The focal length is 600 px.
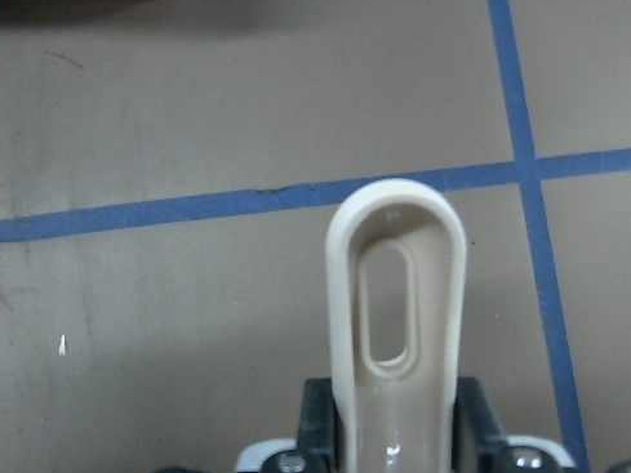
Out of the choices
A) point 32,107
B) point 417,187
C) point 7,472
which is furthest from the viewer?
point 32,107

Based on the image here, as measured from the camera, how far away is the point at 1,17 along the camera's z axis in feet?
0.86

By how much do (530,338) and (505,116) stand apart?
3.82 inches

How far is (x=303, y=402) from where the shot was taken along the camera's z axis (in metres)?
0.14

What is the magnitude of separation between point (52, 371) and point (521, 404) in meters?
0.19

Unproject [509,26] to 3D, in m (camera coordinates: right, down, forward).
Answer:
(0.087, -0.094, 0.269)

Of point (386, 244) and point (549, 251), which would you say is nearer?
point (386, 244)

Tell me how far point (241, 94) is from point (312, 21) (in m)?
0.04

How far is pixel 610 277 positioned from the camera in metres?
0.25

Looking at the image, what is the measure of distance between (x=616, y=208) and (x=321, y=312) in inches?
5.38

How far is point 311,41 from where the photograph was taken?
264 millimetres

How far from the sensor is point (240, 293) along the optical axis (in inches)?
9.72

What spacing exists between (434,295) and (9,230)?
0.18m

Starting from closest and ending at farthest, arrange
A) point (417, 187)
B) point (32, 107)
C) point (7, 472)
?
point (417, 187) → point (7, 472) → point (32, 107)

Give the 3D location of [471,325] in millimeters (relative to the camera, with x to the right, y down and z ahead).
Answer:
(65, 37, 248)

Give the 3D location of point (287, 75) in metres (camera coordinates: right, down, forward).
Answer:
(-0.012, -0.069, 0.262)

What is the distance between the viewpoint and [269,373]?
9.55 inches

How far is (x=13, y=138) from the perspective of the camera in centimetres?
25.4

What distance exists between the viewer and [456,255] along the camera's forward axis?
148mm

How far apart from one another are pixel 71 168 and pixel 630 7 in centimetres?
25.6

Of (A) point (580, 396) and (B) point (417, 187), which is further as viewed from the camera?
(A) point (580, 396)

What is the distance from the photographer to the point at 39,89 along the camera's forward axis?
25.7 centimetres

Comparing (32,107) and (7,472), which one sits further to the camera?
(32,107)
